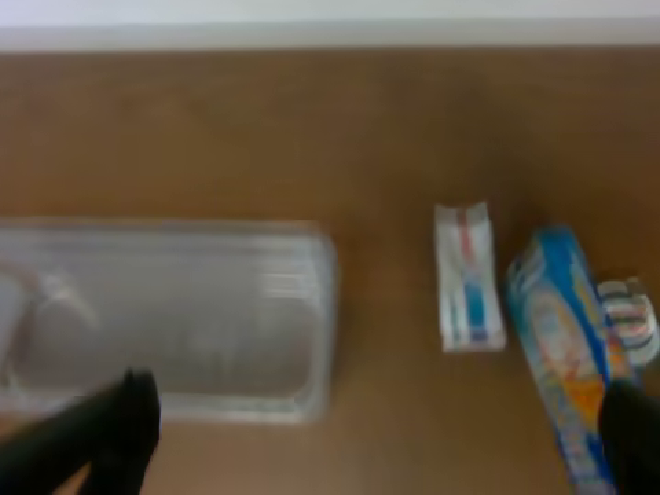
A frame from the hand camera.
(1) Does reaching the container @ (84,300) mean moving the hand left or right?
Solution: left
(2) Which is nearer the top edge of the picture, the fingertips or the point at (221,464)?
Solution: the fingertips
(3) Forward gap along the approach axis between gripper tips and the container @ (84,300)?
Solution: 11.2 in
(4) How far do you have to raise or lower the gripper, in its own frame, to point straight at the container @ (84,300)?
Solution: down 5.8 in
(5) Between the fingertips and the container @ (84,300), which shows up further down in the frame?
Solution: the fingertips
